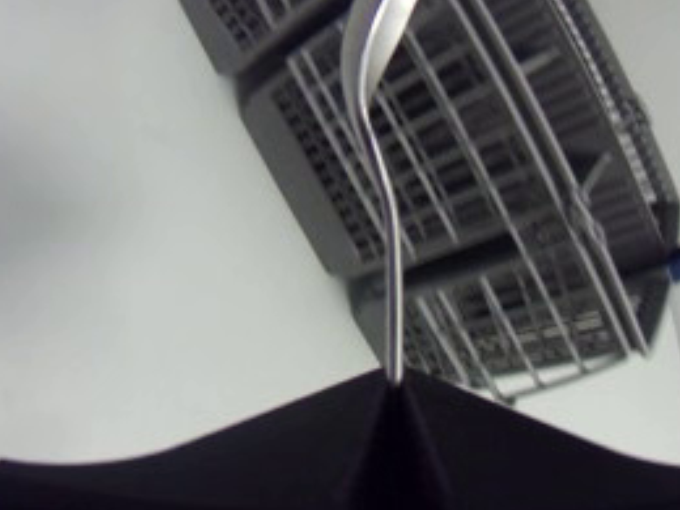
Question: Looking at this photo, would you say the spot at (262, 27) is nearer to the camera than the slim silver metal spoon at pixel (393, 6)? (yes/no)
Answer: No

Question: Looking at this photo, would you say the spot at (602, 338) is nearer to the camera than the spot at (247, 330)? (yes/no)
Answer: Yes

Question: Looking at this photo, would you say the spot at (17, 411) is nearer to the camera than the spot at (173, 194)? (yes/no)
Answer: Yes

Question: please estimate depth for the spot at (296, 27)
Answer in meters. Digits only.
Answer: 0.211

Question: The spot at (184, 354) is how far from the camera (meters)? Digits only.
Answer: 0.203

